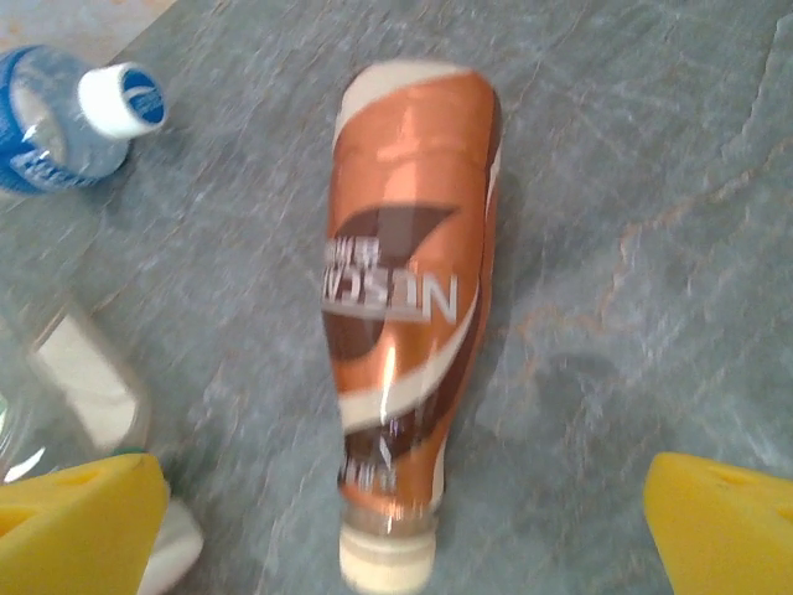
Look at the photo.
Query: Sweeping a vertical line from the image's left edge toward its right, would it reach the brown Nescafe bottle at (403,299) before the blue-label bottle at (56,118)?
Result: no
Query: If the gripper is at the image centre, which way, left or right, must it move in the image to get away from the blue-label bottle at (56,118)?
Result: right
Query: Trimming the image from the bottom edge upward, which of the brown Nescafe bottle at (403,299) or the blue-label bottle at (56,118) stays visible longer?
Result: the blue-label bottle
